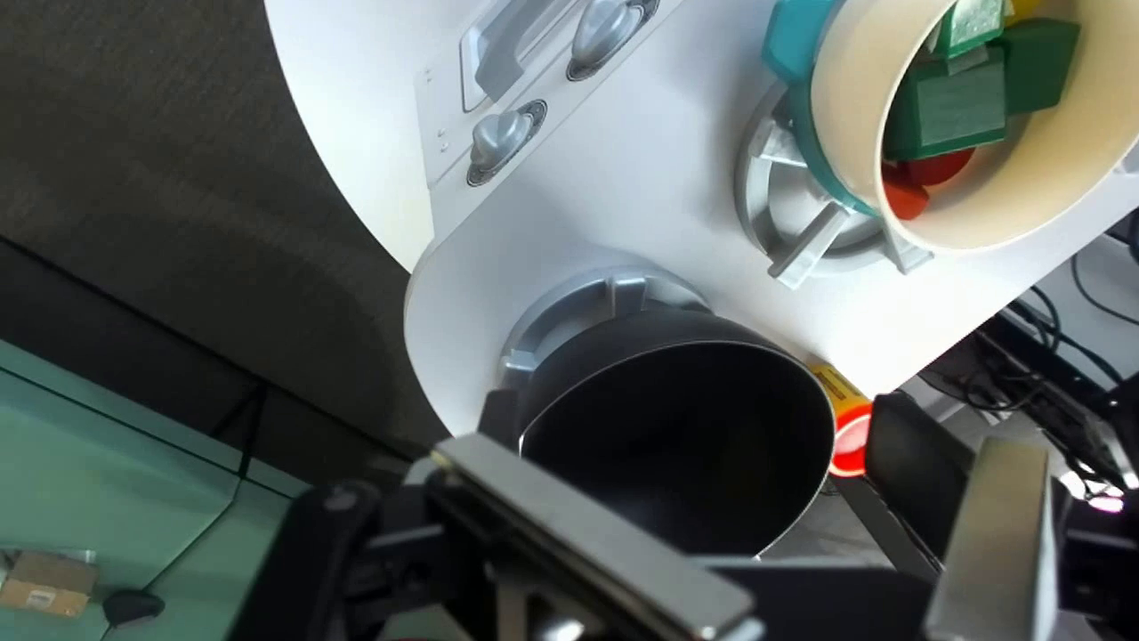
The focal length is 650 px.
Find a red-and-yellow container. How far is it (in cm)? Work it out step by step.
Position in the image: (850, 413)
Edges: (837, 371), (858, 476)
Span in pixels = sqrt((858 - 837)^2 + (476 - 371)^2) = 107 px
Real span ≈ 6.5 cm
Depth = focal length * real span / span in pixels = 650 * 6.5 / 107 = 39.5 cm
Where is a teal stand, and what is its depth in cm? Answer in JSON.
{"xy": [792, 44], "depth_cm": 27.2}
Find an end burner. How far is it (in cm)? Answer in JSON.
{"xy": [626, 296], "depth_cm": 32.3}
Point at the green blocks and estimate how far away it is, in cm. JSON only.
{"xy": [957, 97], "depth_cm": 26.6}
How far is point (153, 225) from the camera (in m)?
1.443
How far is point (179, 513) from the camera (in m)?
1.356
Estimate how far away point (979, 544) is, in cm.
9.1
